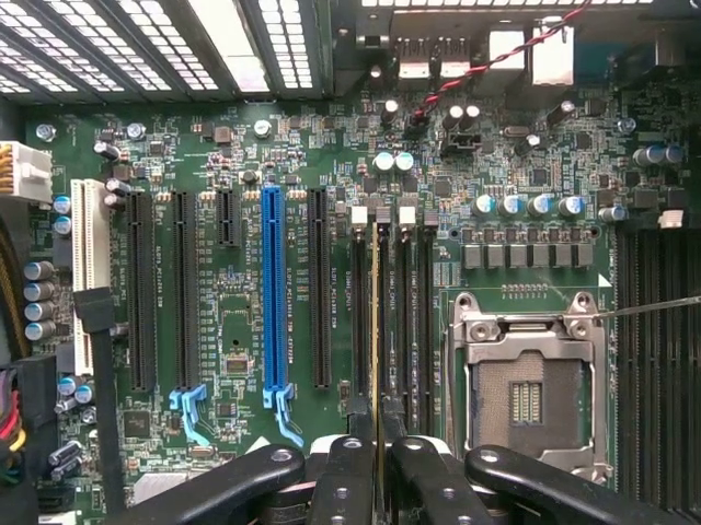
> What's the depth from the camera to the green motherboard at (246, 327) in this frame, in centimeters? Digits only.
20.1
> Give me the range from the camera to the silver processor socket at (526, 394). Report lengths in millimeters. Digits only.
201
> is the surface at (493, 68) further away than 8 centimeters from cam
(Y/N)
Y
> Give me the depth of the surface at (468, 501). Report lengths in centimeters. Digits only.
8.1
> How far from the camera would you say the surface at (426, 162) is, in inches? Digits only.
7.9
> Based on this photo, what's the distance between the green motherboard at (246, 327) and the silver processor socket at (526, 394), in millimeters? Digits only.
134
